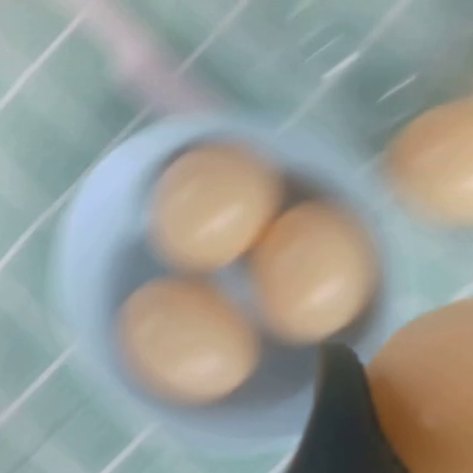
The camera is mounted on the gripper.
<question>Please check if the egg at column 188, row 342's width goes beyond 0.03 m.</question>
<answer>Yep</answer>
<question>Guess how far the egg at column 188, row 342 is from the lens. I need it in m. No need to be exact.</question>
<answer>0.23 m</answer>
